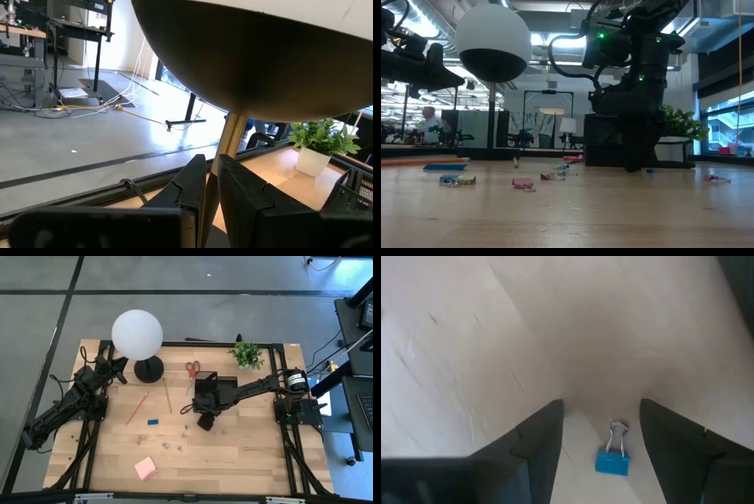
<question>How far to the left or right of where the gripper is pointing is the small blue binder clip located at (612, 456), in inches? Number only. Use signs: + is right.</question>
<answer>+0.1</answer>
<question>In the image seen by the wrist camera, must the arm shift upward or downward to aim at the small blue binder clip located at (612, 456)?</question>
<answer>down</answer>
<question>What's the camera depth reading for the small blue binder clip located at (612, 456), in inches? Number only.</question>
<answer>4.2</answer>
